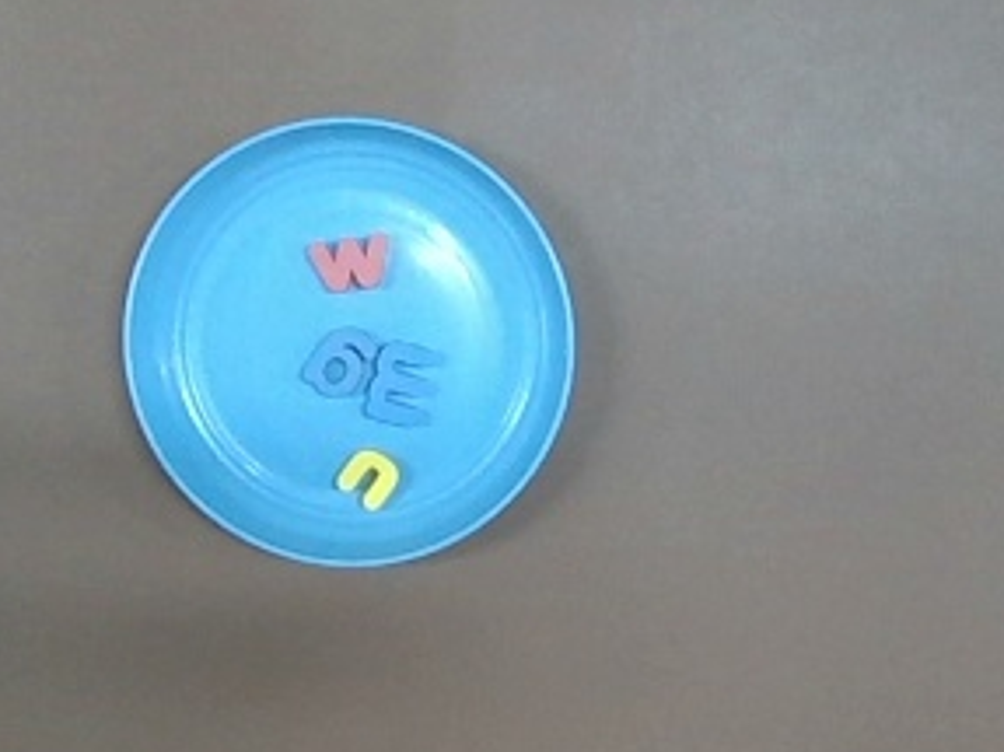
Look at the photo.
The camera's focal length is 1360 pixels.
Looking at the blue plate, how wide is it?
[a] 9.6 cm
[b] 19.7 cm
[b]
What's the depth of the blue plate in this frame?
[a] 61.3 cm
[b] 93.5 cm
[a]
